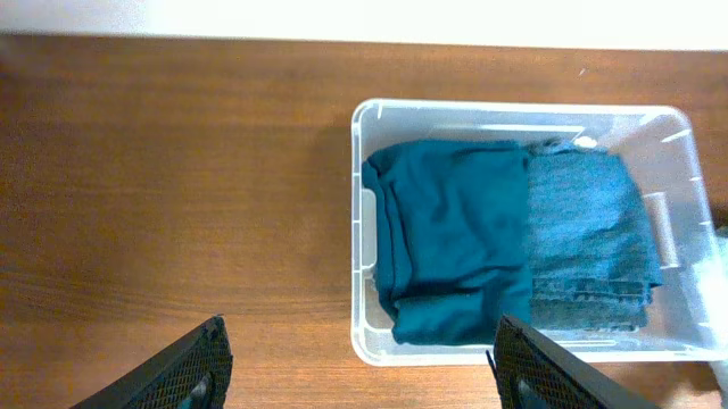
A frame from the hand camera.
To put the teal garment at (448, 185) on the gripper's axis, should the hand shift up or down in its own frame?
You'd move down.
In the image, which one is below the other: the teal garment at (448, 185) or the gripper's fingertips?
The gripper's fingertips appear below the teal garment at (448, 185) in the image.
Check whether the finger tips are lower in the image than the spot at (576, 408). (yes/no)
No.
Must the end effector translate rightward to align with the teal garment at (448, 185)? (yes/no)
yes
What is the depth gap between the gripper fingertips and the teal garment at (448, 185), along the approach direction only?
Estimated 32.8 cm.
